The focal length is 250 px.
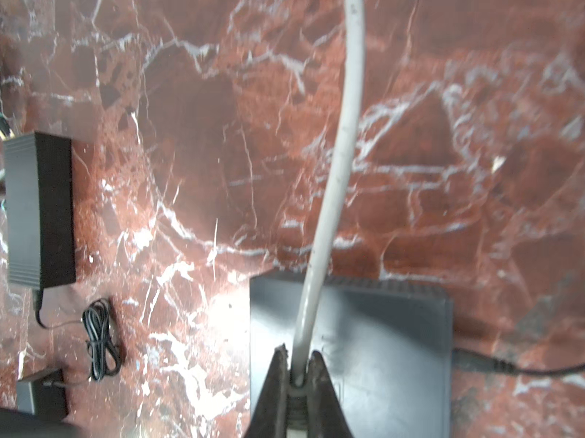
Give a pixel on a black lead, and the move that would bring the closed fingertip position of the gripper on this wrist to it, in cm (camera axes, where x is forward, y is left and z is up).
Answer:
(521,367), offset (2.2, -10.9, -1.5)

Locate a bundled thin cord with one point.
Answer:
(102, 342)

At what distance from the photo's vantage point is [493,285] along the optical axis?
0.393 feet

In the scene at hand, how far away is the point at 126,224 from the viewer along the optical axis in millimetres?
225

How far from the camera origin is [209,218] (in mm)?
188

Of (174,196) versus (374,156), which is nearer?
(374,156)

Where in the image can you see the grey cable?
(338,170)

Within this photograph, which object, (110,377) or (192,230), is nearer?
(192,230)

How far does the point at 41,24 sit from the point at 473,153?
0.43 metres

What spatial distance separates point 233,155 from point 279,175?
40 mm

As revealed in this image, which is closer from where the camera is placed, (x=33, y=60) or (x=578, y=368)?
(x=578, y=368)

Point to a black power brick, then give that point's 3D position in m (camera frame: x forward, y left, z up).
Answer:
(40, 212), at (0.233, 0.236, 0.006)

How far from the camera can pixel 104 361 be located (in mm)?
217

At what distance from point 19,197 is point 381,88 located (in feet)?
1.11

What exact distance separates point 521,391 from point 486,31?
163mm

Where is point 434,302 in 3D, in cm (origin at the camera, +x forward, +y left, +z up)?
(10.8, -6.2, -3.4)

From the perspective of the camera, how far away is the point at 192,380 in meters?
0.20

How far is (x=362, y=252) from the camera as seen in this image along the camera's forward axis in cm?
14.4

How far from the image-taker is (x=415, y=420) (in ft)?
0.36

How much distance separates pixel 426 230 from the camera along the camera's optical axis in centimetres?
13.1

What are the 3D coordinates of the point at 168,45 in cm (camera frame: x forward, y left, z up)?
(20.1, 10.0, 13.1)
